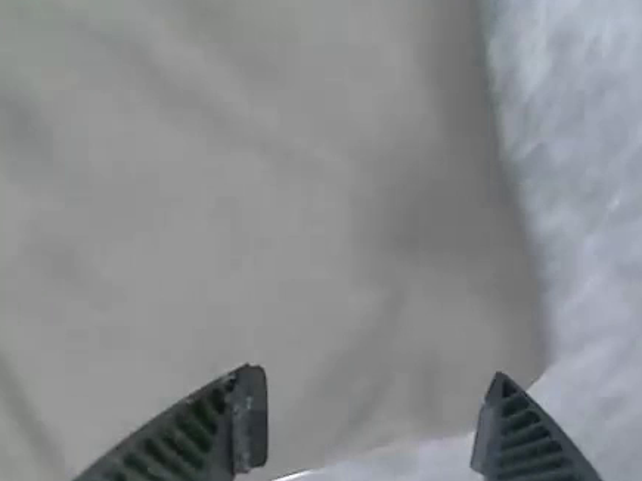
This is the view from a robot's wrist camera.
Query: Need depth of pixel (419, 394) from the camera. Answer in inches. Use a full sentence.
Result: In camera coordinates, pixel (419, 394) has a depth of 8.6 inches.
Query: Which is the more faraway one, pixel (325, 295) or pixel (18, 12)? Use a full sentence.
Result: Measured from the camera, the farther of pixel (325, 295) and pixel (18, 12) is pixel (325, 295).
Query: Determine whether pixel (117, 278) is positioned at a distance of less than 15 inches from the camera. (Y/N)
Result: Y
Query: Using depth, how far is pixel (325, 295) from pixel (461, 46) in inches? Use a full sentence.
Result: Pixel (325, 295) and pixel (461, 46) sit about 3.2 inches from each other.
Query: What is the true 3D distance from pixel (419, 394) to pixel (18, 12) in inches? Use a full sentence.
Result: From pixel (419, 394) to pixel (18, 12) it is 6.4 inches.
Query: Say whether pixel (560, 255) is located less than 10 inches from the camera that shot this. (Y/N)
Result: Y
